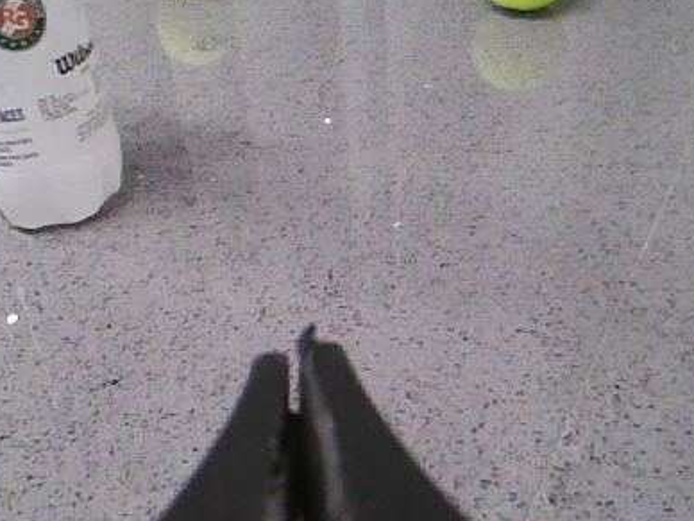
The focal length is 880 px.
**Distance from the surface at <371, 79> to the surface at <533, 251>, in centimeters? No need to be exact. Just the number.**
19

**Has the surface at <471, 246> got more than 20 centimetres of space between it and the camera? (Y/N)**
Y

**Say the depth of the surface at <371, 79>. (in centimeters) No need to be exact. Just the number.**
56

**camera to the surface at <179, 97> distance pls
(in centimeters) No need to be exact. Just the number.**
55

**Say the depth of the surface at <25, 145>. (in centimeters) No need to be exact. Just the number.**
40

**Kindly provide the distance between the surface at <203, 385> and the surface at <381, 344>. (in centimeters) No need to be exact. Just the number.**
8

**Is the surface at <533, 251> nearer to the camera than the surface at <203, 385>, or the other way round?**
surface at <203, 385>

